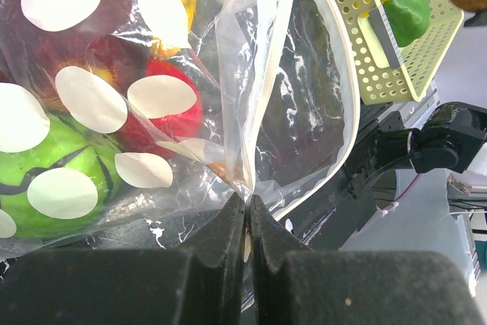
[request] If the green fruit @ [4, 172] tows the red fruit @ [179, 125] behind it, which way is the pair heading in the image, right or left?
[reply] Left
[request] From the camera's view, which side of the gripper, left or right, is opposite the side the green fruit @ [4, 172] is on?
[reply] Right
